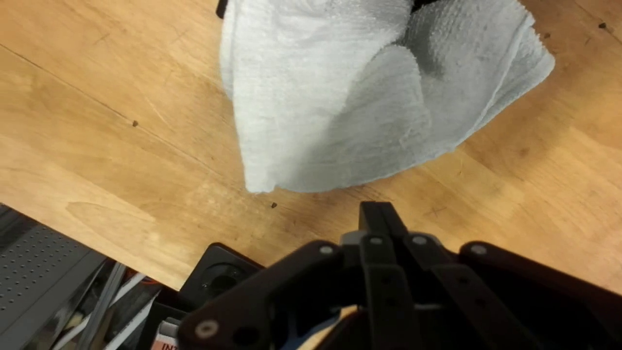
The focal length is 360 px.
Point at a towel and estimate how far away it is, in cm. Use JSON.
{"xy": [301, 107], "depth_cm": 17.5}
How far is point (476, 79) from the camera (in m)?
0.177
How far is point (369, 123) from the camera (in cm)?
17.5
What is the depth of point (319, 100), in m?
0.174
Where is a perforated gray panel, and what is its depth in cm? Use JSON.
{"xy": [33, 272], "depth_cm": 94.1}
